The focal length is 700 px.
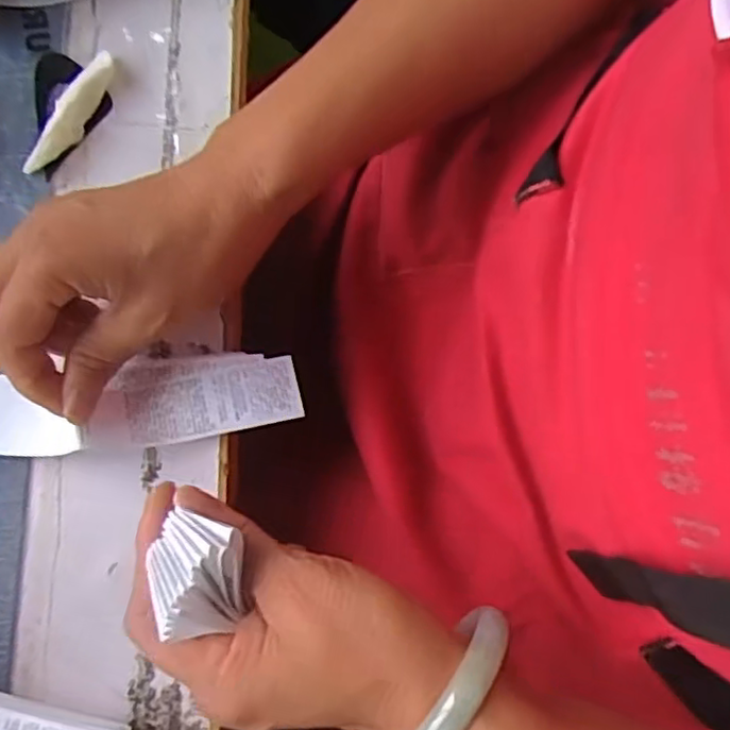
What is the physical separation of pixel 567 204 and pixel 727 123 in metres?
0.087

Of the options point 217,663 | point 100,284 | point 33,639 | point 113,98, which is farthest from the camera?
point 113,98

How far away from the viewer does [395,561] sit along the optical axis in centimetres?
35.1

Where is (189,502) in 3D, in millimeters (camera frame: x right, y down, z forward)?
(-66, 52, 264)

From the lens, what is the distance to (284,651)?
23.5cm

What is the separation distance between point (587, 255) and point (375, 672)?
0.575 feet

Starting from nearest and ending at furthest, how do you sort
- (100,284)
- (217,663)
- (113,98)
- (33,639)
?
(217,663), (100,284), (33,639), (113,98)

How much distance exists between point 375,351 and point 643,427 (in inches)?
6.75

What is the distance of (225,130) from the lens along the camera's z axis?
11.69 inches

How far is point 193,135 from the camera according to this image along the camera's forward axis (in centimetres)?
36.3

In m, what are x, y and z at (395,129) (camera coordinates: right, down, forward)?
(0.014, -0.106, 0.315)

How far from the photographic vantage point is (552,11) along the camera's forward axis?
0.310m

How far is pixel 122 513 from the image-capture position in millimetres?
322

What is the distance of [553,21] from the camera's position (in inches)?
12.43

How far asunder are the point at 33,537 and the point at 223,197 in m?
0.179

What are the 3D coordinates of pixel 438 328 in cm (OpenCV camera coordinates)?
(4.0, -2.0, 38.6)

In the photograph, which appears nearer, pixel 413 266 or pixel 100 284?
pixel 100 284

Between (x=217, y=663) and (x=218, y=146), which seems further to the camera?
(x=218, y=146)

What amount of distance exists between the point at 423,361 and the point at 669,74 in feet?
0.600

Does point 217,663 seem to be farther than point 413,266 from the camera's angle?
No

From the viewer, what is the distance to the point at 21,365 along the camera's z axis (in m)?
0.277

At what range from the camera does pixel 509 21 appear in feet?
1.010

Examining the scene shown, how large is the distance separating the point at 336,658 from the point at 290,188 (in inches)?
7.00
